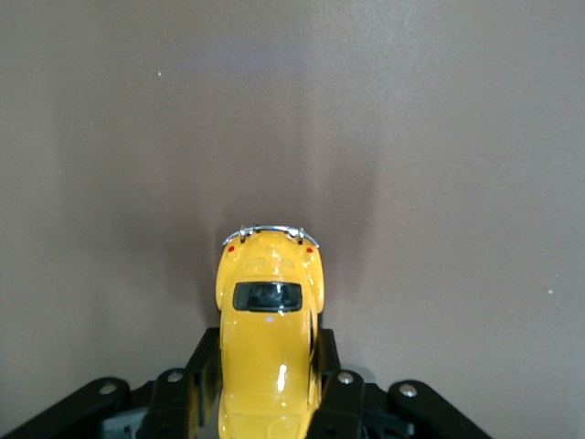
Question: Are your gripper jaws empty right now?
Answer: No, they aren't.

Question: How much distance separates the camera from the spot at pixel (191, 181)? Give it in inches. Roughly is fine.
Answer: 6 inches

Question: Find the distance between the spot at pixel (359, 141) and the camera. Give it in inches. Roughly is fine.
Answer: 6 inches

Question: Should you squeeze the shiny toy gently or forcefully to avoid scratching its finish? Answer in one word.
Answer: Gently

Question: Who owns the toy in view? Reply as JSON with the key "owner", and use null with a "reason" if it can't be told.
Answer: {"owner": null, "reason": "The photo doesn't show who owns the toy."}

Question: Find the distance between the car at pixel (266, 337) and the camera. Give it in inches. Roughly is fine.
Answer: 5 inches

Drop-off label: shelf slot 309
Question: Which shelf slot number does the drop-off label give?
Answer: The label gives shelf slot 309.

